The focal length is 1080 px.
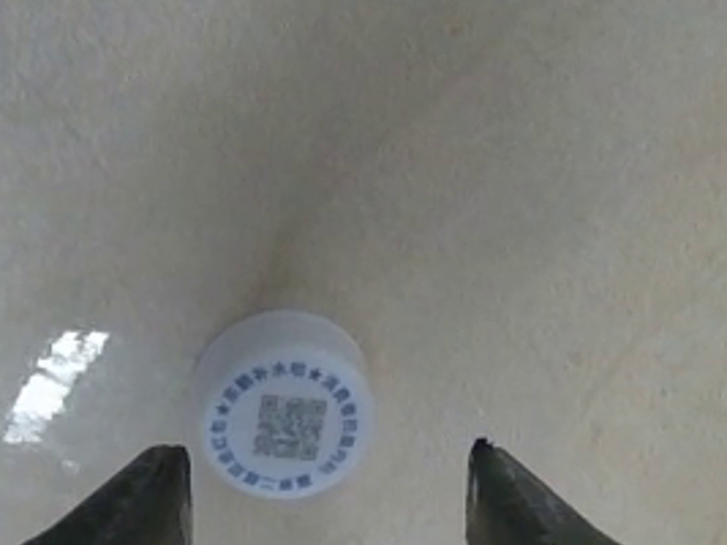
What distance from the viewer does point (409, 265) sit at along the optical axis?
7.07 inches

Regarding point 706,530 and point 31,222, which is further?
point 706,530

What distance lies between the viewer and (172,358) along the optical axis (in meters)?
0.179

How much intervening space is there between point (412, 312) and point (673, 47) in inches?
2.35

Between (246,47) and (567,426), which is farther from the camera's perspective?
(567,426)

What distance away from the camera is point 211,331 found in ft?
0.584

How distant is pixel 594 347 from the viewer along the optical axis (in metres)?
0.191

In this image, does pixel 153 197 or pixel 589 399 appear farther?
pixel 589 399

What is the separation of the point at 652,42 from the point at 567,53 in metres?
0.014

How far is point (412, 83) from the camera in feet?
0.553

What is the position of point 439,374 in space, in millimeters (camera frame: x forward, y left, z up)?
(188, -13, -18)

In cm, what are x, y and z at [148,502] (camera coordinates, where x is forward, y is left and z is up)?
(11.6, 2.4, -2.5)

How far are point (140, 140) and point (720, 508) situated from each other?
132 mm

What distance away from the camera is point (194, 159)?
16.7 centimetres

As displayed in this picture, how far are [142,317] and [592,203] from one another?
0.077 meters

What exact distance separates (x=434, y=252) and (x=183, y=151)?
0.044 meters

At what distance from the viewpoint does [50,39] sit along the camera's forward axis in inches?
6.17

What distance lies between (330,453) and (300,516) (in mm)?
23

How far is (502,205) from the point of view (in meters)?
0.179

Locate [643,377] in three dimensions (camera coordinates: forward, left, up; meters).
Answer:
(0.196, -0.051, -0.019)

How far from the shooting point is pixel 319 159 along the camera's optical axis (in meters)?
0.170
